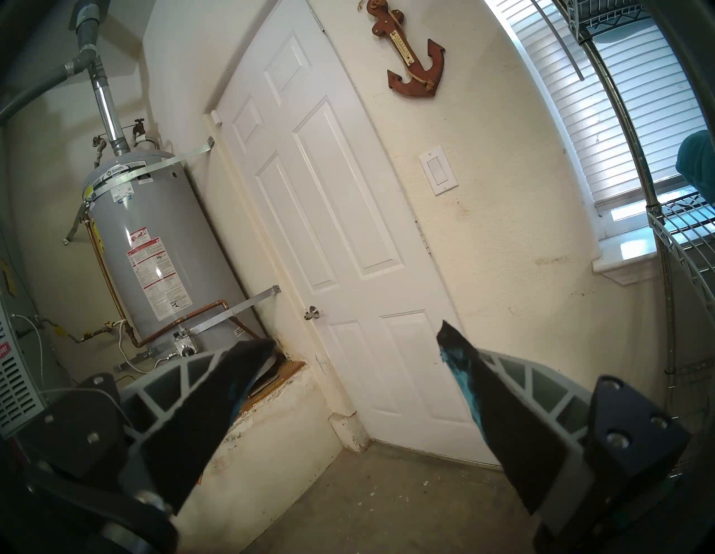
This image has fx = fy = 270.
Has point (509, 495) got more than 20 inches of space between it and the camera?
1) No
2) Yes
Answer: 2) Yes
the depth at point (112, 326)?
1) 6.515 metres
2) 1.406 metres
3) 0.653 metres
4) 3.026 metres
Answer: 2) 1.406 metres
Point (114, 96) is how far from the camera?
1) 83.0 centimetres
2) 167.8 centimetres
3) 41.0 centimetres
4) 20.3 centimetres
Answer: 2) 167.8 centimetres
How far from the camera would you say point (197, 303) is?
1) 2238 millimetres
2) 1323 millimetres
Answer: 2) 1323 millimetres
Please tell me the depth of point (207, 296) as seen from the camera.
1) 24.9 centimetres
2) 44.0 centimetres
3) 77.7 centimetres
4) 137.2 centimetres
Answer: 4) 137.2 centimetres
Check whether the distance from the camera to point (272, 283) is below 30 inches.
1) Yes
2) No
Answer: 2) No
